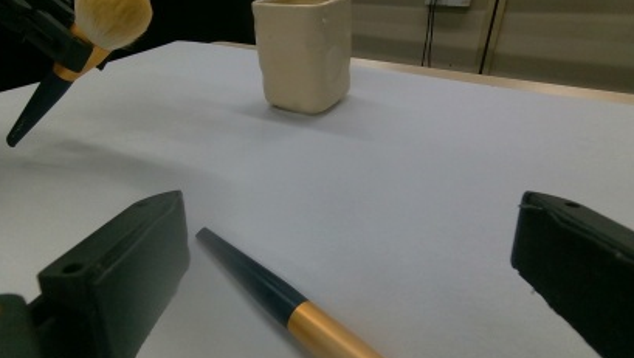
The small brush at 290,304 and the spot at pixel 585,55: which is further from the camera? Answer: The spot at pixel 585,55.
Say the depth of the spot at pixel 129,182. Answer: 27.7 cm.
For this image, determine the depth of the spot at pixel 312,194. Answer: 25.1 cm.
